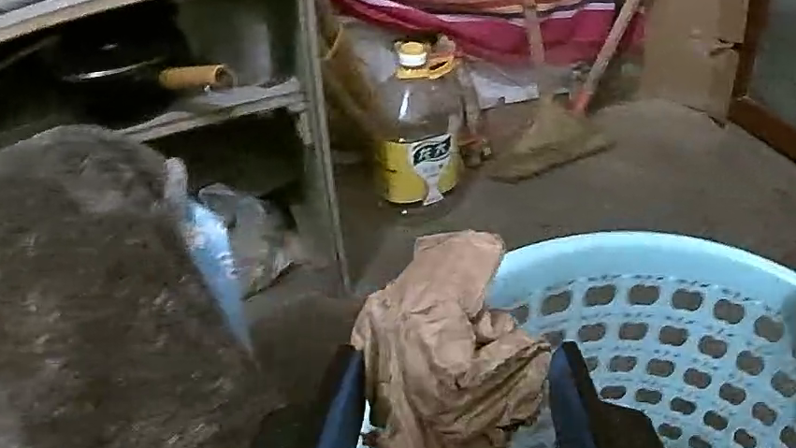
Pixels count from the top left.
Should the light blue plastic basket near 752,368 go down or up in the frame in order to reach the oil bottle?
Up.
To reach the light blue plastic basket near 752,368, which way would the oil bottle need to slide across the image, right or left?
Right.
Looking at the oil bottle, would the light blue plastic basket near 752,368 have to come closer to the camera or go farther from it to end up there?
Farther.
